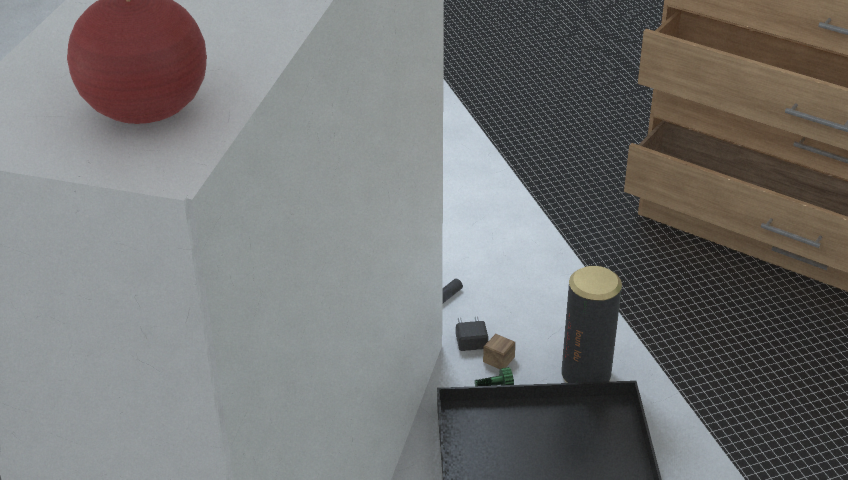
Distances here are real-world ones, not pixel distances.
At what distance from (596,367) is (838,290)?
1.76 m

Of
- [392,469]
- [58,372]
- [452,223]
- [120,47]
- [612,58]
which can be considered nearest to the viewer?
[120,47]

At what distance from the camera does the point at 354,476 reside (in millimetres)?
1084

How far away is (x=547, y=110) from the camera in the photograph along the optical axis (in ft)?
11.48

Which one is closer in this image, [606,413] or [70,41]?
[70,41]

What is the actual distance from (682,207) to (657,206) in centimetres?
20.1

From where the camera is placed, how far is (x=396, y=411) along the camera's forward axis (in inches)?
47.58

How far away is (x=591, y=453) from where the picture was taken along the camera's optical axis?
125.6cm

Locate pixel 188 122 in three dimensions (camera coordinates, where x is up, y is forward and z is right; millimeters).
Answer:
(66, 703, -132)

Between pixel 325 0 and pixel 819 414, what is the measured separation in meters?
2.03

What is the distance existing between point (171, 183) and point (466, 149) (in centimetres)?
105.8

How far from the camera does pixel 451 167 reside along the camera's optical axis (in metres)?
1.66

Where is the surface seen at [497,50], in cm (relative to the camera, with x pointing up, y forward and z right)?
(56.9, 376.9, 22.1)

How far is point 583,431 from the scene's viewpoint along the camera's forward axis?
1280 millimetres

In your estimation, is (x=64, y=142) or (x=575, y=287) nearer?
(x=64, y=142)

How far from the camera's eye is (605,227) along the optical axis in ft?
10.09

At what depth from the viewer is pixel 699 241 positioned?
3029 mm
